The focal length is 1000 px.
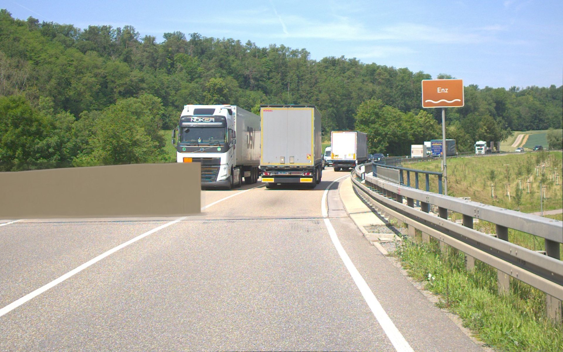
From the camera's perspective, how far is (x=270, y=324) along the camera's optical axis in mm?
9139

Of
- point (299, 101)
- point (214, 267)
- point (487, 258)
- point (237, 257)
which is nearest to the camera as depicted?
point (487, 258)

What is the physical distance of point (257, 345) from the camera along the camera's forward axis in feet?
26.8

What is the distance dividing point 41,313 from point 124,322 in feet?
2.88

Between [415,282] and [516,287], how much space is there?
176 centimetres

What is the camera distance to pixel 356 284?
1207cm

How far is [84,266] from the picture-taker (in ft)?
44.9

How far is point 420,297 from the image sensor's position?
11.1m

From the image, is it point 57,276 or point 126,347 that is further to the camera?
point 57,276

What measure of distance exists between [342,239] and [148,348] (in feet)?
36.0

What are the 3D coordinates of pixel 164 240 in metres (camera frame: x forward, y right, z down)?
(18.00, -2.06, 1.21)

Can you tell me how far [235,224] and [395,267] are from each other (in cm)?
915

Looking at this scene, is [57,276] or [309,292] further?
[57,276]

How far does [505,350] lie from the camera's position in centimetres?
797

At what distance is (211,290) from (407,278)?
273 cm

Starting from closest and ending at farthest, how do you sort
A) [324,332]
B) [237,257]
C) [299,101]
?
[324,332]
[237,257]
[299,101]

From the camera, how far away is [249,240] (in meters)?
18.2

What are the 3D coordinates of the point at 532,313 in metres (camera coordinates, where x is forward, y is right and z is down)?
(9.60, 2.42, 1.34)

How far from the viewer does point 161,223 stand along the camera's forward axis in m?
22.7

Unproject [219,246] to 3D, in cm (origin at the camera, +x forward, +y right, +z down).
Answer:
(1686, -101, 123)

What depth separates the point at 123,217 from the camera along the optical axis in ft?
81.8

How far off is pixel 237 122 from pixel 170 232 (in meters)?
27.6
